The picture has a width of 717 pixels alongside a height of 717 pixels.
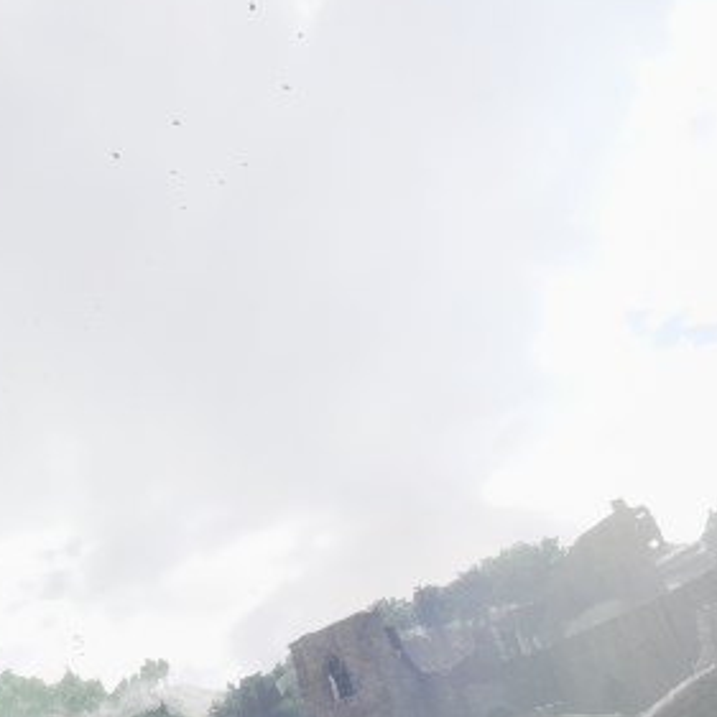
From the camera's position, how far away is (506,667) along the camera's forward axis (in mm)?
51338

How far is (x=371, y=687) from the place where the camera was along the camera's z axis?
147ft

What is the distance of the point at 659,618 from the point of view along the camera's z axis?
144 feet

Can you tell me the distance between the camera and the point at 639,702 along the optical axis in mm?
44899

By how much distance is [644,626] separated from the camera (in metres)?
45.0

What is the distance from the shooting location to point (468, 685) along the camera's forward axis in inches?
2074

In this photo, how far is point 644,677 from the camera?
147 ft
